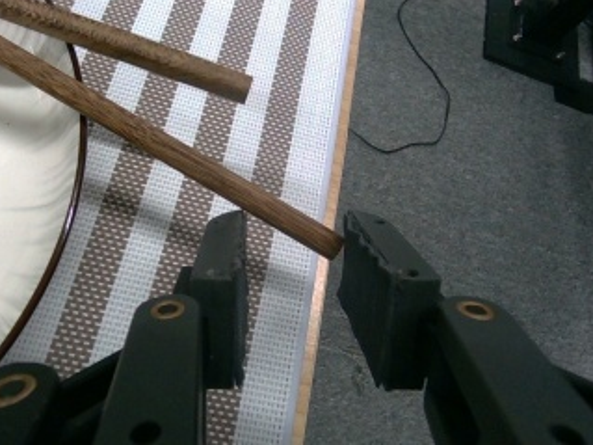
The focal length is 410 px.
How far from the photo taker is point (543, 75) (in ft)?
3.861

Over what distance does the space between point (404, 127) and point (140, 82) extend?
935mm

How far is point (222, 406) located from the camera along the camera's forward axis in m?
0.117

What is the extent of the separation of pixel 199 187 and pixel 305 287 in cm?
4.9

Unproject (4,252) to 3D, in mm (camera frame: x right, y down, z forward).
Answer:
(-79, 8, 102)

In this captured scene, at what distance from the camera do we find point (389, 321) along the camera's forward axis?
76 mm

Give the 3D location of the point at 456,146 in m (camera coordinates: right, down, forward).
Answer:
(0.391, -0.188, 1.032)

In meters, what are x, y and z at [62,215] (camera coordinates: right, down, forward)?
(-0.056, -0.002, 0.092)

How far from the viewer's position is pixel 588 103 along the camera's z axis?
1.210 metres

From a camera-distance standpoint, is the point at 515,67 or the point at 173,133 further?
the point at 515,67

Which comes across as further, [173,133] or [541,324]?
[541,324]

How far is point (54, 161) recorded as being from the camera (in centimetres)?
10.5

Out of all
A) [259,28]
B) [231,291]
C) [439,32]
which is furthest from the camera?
[439,32]

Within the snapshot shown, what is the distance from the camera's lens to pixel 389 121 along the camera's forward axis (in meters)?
0.996

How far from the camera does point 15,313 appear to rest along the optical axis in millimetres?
84

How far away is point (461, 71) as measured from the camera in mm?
1115

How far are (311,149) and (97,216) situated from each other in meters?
0.079

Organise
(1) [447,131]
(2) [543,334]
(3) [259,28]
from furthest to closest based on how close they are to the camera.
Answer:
(1) [447,131], (2) [543,334], (3) [259,28]

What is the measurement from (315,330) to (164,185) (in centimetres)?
7.3

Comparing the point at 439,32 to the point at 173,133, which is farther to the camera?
the point at 439,32

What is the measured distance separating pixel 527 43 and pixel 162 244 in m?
1.369

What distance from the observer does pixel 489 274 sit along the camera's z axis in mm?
948
